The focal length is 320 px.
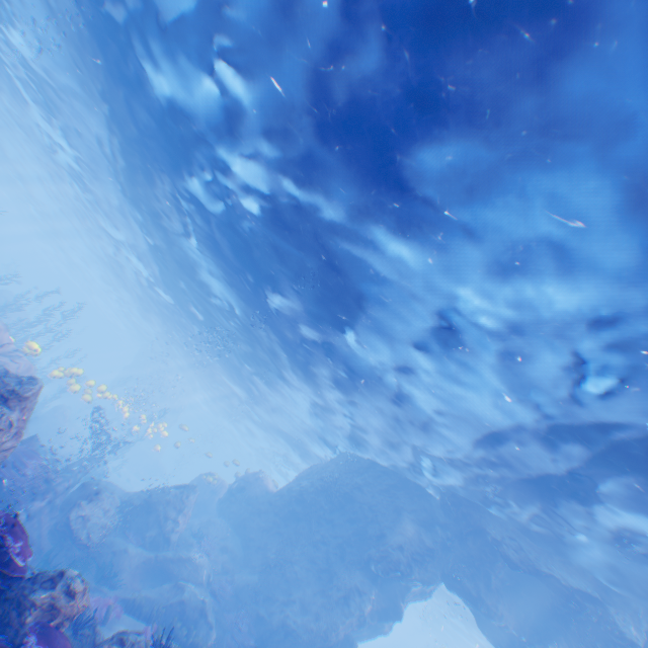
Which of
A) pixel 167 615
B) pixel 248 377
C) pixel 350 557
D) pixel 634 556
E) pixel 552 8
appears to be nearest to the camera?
pixel 552 8

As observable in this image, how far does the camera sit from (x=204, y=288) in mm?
20156

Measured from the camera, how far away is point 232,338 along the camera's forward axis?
2281 cm

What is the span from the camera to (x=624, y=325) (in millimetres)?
6367

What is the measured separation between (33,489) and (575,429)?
18612mm

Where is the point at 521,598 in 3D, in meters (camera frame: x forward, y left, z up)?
(14.59, -8.91, -12.38)

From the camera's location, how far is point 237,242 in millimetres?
14023

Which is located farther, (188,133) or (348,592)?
(348,592)

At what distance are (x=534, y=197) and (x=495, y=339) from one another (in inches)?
149

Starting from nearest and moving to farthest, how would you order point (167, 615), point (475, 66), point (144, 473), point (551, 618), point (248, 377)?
point (475, 66) → point (167, 615) → point (551, 618) → point (248, 377) → point (144, 473)

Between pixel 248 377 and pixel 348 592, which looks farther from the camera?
pixel 248 377

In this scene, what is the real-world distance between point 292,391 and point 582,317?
1726 cm

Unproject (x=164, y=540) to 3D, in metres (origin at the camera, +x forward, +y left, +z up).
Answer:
(16.22, 7.98, -10.82)

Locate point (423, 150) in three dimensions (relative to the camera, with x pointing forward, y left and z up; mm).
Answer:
(6738, -2074, 3611)

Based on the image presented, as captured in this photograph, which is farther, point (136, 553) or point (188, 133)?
point (136, 553)

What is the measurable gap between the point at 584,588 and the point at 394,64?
690 inches

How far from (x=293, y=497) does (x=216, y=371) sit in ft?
54.9

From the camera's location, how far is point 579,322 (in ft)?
22.6

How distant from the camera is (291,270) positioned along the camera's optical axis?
501 inches

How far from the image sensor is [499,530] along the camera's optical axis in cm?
1378

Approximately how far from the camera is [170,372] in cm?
4819

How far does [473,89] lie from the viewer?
18.4 feet

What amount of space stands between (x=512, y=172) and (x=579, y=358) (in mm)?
4507
